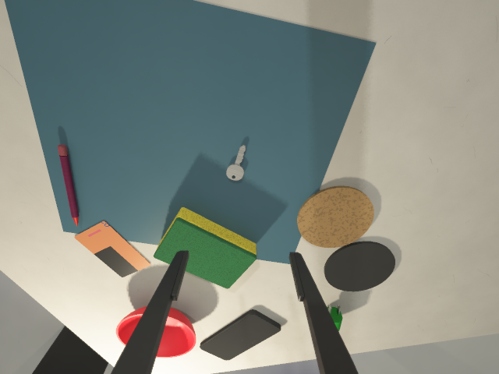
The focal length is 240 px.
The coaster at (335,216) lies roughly 17.0cm from the fingertips.
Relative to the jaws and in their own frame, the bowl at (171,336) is 12.0cm left, 30.3cm down and 11.9cm forward.
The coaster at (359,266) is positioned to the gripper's right.
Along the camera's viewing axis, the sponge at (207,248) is 27.2cm out.
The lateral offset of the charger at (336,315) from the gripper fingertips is 13.7cm right.
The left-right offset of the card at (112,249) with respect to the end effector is 17.0cm left.
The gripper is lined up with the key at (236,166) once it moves 0.5cm left and 0.4cm up.
